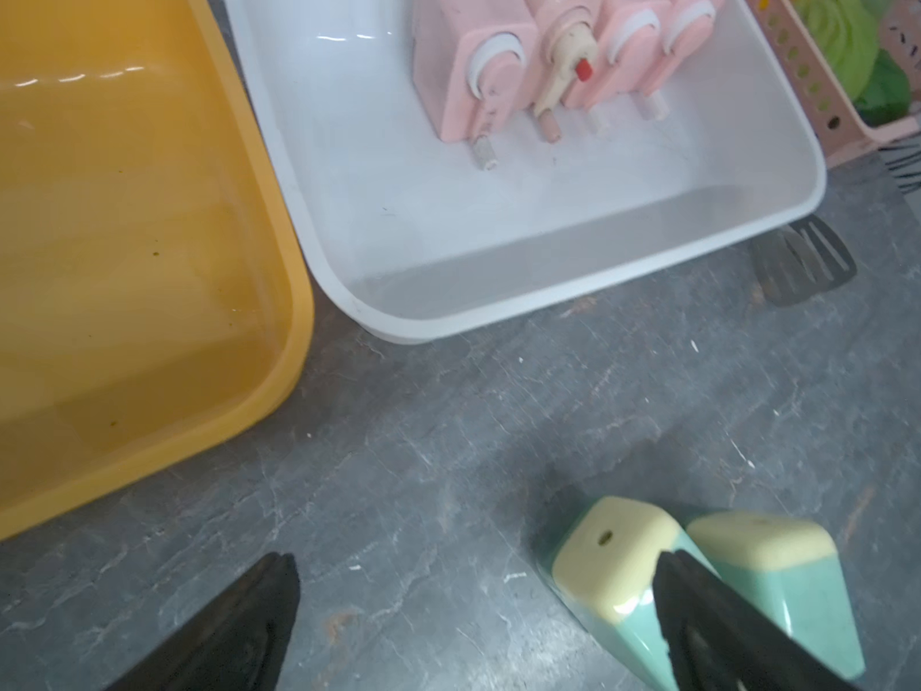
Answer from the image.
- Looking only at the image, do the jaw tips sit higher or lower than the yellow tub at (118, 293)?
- In the image, the jaw tips appear lower than the yellow tub at (118, 293).
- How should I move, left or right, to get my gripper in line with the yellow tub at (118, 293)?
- The answer is left.
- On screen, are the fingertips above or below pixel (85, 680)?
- The fingertips appear above pixel (85, 680) in the image.
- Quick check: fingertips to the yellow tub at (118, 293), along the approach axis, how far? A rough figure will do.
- That'd be 5in.
